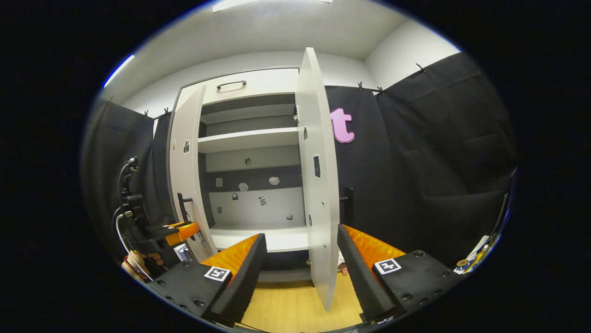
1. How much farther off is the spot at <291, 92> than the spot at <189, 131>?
The additional distance from the camera to the spot at <291, 92>, beyond the spot at <189, 131>, is 14.4 cm.
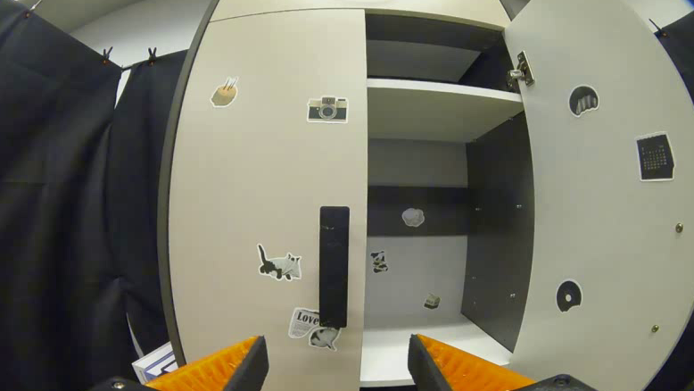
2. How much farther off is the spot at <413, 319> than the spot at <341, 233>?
The additional distance from the camera to the spot at <413, 319>, beyond the spot at <341, 233>, is 28.7 cm.
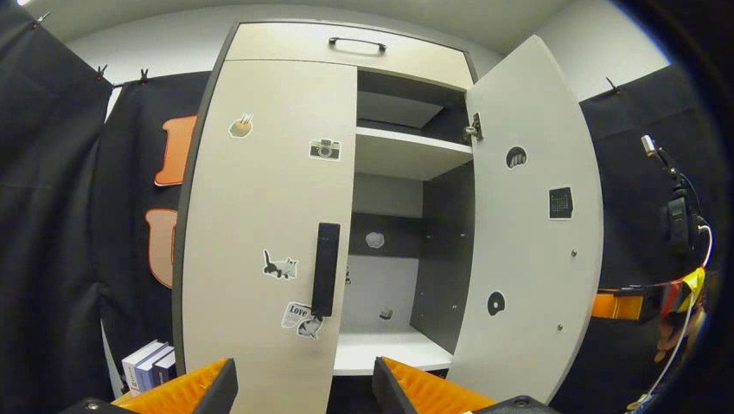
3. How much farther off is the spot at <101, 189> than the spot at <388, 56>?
The additional distance from the camera to the spot at <101, 189>, beyond the spot at <388, 56>, is 21.2 cm.
